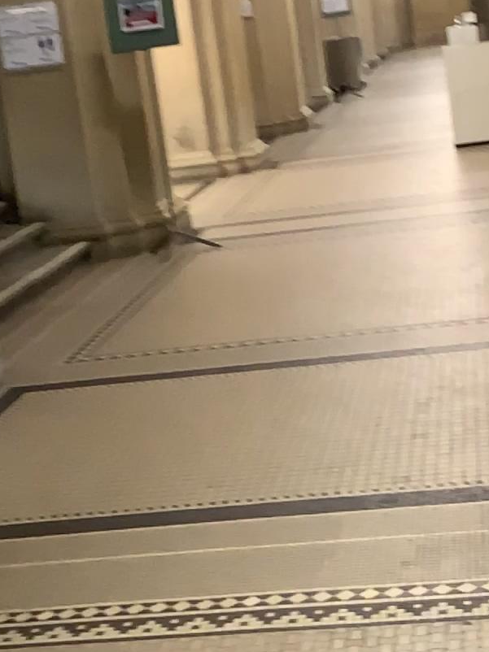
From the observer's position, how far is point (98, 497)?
171 inches

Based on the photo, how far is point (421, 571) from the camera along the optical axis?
3.47 meters

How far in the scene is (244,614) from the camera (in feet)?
11.1

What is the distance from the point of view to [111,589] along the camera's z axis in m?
3.66

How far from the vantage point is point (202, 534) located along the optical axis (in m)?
3.93
